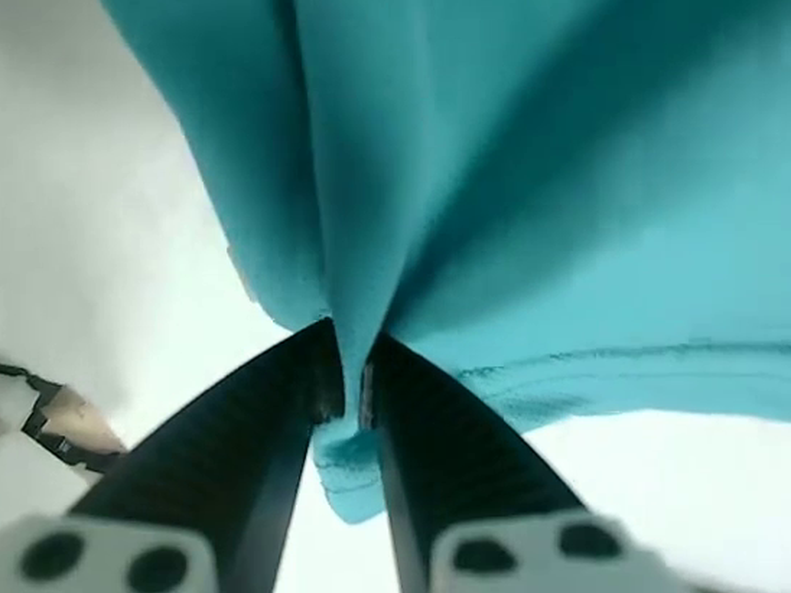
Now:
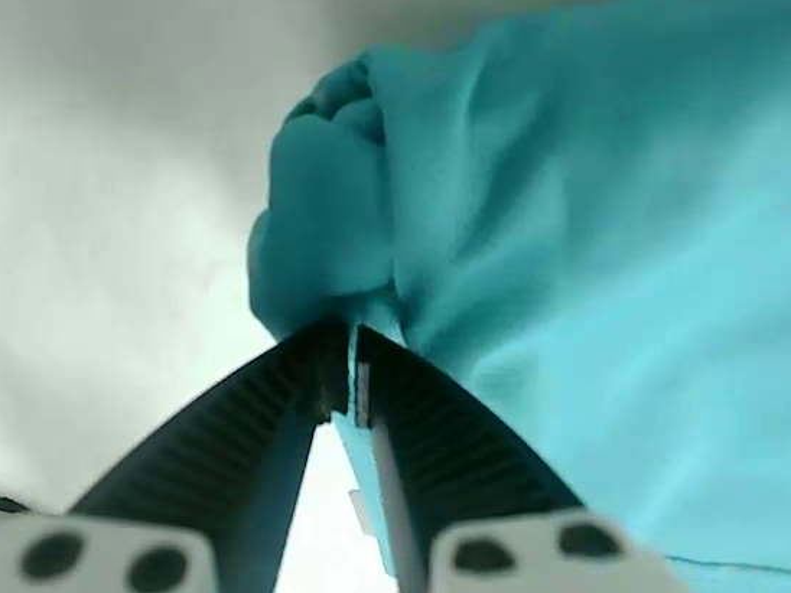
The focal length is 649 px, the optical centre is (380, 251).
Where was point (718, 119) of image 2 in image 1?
out of view
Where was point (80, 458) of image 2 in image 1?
[24, 289]
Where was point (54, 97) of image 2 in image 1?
out of view
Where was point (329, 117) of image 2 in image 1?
out of view
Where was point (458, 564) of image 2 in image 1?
on the gripper
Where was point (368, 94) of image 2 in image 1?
out of view
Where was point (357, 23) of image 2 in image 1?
out of view
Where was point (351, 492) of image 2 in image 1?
hidden
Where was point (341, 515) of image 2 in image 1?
hidden
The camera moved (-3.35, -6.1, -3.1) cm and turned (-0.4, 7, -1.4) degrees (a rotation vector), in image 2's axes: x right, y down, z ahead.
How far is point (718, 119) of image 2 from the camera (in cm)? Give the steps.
In image 1: out of view, so can't triangulate
Depth ≈ 11.1 cm
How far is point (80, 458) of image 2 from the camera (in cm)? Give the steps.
In image 1: (24, 289)
Lens distortion: small
Corrected for the turn = (24, 289) rotated by (0.4, -7, 1.4) degrees = (-88, 277)
Parallax in y = 277 - 458 = -181 px
Pixels from centre = 277 - 251 = 26 px
Depth = (focal length · move down - pixels from centre · move ahead) / parallax = (649 · (-6.1) - 26 · (-3.1)) / (-181) = (-3958.9 - (-80.6)) / (-181) = -3878.3 / (-181) = 21.4 cm
